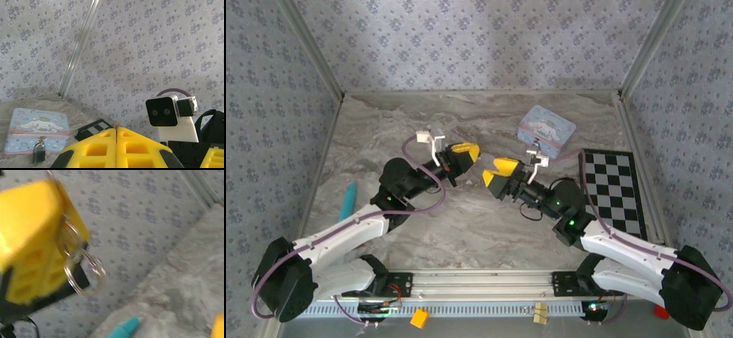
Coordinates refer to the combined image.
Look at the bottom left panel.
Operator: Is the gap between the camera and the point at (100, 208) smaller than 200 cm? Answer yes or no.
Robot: Yes.
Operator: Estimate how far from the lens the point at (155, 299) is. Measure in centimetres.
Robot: 67.1 cm.
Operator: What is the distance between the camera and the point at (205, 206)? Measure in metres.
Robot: 0.911 m.
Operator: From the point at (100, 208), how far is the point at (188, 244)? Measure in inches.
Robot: 9.7 in.
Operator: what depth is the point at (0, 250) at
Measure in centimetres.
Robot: 11.5 cm.
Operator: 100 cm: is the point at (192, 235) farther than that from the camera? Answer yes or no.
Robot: No.
